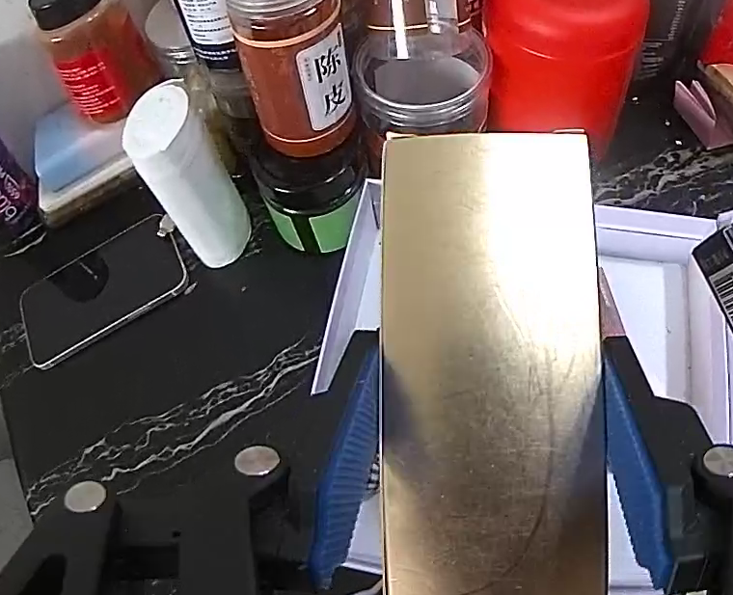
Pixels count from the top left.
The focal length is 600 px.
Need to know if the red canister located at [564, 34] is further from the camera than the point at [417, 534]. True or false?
true

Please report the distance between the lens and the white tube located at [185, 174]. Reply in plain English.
The white tube located at [185, 174] sits about 322 millimetres away.

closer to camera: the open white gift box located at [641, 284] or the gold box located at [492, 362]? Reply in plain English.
The gold box is closest.

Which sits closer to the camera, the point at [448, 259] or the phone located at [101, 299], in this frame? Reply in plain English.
It looks like the point at [448, 259] is nearer.

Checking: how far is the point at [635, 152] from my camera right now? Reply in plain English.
It's 405 millimetres away.

